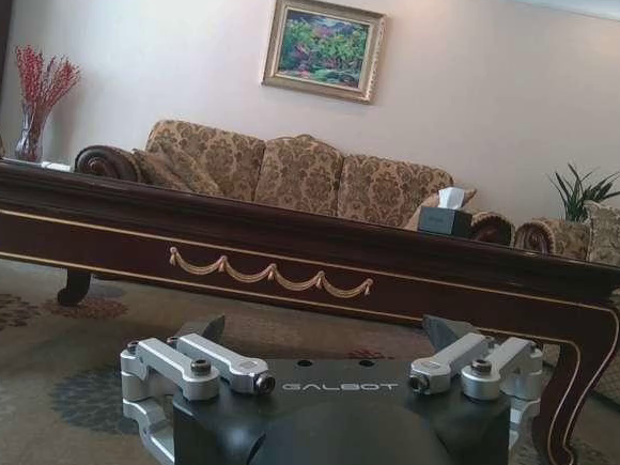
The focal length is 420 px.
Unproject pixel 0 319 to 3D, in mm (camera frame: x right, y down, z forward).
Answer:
(-1016, 285, 1351)

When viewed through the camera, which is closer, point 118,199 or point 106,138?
point 118,199

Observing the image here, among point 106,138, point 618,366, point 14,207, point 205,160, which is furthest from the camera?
point 106,138

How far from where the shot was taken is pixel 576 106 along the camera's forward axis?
10.327 ft

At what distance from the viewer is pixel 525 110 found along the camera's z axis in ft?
10.260

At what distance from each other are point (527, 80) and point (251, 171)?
2176 mm

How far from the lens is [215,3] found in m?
2.965

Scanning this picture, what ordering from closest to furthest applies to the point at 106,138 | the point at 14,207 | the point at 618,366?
1. the point at 14,207
2. the point at 618,366
3. the point at 106,138

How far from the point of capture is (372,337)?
1919 mm

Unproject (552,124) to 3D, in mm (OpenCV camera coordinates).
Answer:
(1824, -815, 3144)

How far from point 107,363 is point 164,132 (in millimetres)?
1892

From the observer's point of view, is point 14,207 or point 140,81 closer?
point 14,207

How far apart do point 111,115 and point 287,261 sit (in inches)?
102.98

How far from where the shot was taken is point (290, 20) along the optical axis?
2.995m

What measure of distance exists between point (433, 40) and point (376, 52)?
1.441ft

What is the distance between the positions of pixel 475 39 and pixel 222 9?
1.864 metres

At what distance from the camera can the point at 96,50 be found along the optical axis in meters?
2.940

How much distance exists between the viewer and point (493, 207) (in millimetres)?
3130

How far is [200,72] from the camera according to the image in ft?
9.805

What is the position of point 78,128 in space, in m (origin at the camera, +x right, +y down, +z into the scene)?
(-1.667, -0.747, 2.963)

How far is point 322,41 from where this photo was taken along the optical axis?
9.891 ft

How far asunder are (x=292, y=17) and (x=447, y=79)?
122.4 cm
